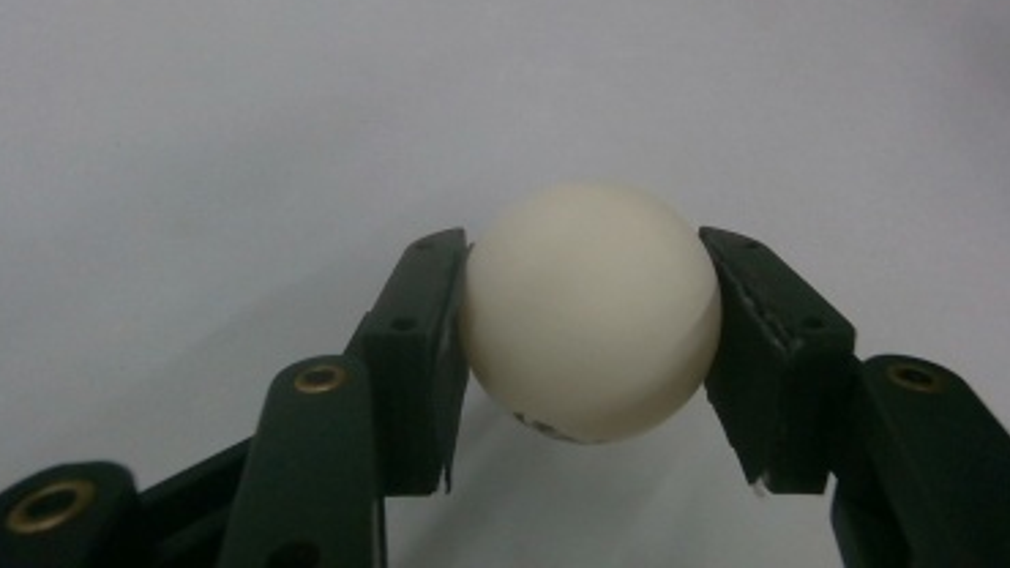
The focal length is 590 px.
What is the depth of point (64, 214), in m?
0.139
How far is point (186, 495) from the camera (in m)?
0.062
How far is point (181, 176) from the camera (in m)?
0.151
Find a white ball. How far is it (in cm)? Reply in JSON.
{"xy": [590, 309], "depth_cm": 6.7}
